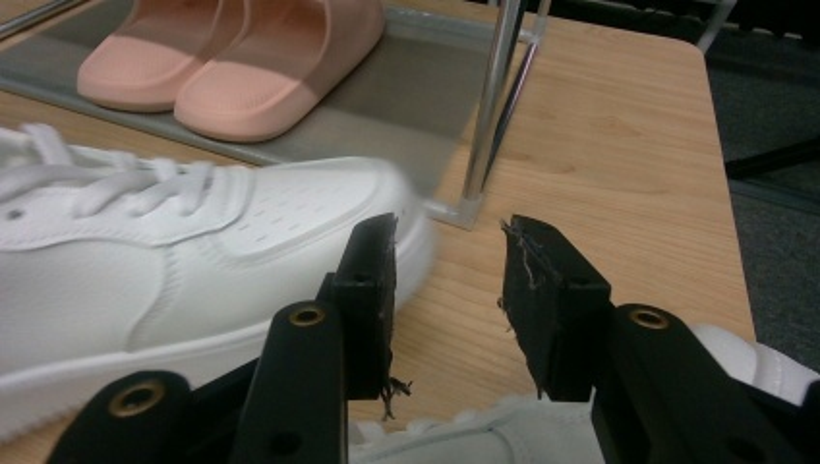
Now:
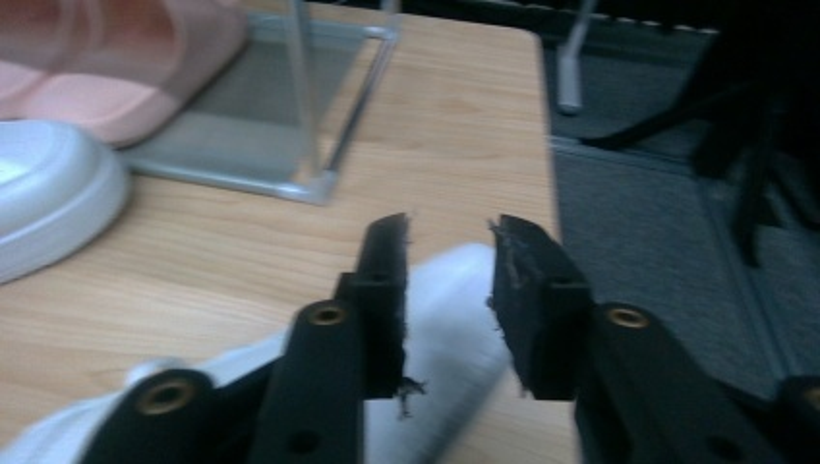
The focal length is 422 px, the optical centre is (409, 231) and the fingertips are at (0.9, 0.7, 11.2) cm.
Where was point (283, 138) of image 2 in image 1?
[423, 146]
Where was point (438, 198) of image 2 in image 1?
[597, 235]
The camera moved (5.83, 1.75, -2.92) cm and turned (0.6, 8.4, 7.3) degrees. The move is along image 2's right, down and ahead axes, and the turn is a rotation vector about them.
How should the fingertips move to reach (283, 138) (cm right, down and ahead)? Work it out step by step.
Same point in image 1: (423, 146)
Lens distortion: small
Corrected for the turn = (423, 146) rotated by (-0.6, -8.4, -7.3) degrees = (350, 153)
Shift in x = 350 - 283 = 67 px
Pixels from centre = 350 - 409 = -59 px
Depth = (focal length * move right - pixels from centre * move ahead) / shift = (422 * 5.83 - (-59) * (-2.92)) / 67 = (2460.26 - 172.28) / 67 = 2287.98 / 67 = 34.1 cm
Right of the camera = (x - centre x) * depth / focal length = (283 - 409) * 34.1 / 422 = -10.2 cm
Down from the camera = (y - centre y) * depth / focal length = (138 - 231) * 34.1 / 422 = -7.5 cm
From the fingertips = (right, down, depth) - fingertips = (-10.2, -7.5, 34.1) - (0.9, 0.7, 11.2) = (-11.1, -8.2, 22.9) cm
Between the fingers? no
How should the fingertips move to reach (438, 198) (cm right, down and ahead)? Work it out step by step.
Same point in image 1: (597, 235)
Lens distortion: small
Corrected for the turn = (597, 235) rotated by (-0.6, -8.4, -7.3) degrees = (526, 220)
Shift in x = 526 - 438 = 88 px
Pixels from centre = 526 - 409 = 117 px
Depth = (focal length * move right - pixels from centre * move ahead) / shift = (422 * 5.83 - 117 * (-2.92)) / 88 = (2460.26 - (-341.64)) / 88 = 2801.9 / 88 = 31.8 cm
Right of the camera = (x - centre x) * depth / focal length = (438 - 409) * 31.8 / 422 = 2.2 cm
Down from the camera = (y - centre y) * depth / focal length = (198 - 231) * 31.8 / 422 = -2.5 cm
From the fingertips = (right, down, depth) - fingertips = (2.2, -2.5, 31.8) - (0.9, 0.7, 11.2) = (1.3, -3.2, 20.6) cm
Between the fingers? no
